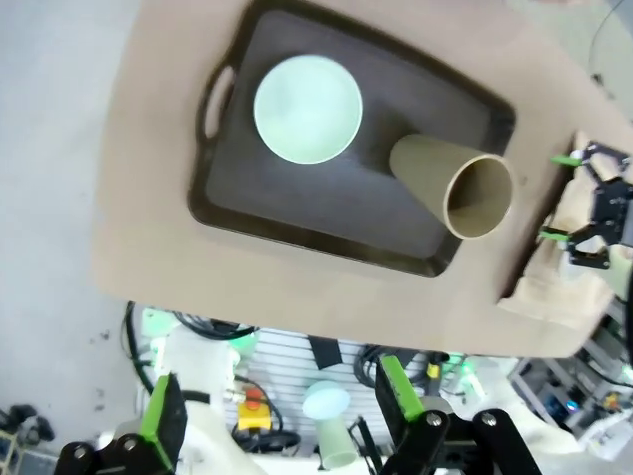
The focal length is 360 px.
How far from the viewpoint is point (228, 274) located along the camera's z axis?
495 mm

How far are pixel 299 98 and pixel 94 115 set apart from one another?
106.7 centimetres

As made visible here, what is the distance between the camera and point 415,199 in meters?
0.499

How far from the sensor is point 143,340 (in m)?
0.657

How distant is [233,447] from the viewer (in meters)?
0.482

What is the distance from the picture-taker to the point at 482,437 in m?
0.086

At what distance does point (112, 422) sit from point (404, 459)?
2314 millimetres

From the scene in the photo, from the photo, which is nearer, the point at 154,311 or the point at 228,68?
the point at 228,68

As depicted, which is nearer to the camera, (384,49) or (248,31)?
(248,31)

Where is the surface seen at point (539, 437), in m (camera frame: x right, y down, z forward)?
(0.575, 0.507, 0.703)

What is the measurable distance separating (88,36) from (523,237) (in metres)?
1.383

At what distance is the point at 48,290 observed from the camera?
1303 millimetres

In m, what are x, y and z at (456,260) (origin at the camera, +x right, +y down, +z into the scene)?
(0.232, 0.037, 0.569)

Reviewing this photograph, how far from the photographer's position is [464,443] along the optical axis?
87 mm

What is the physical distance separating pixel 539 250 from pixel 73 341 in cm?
187.3

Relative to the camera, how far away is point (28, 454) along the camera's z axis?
5.278 feet

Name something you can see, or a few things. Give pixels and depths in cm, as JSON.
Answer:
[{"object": "bowl", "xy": [307, 109], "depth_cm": 38.3}, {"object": "tray", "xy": [297, 197], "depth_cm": 46.2}, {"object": "cup", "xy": [464, 187], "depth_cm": 40.7}]

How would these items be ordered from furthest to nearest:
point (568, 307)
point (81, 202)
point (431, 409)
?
point (81, 202), point (568, 307), point (431, 409)
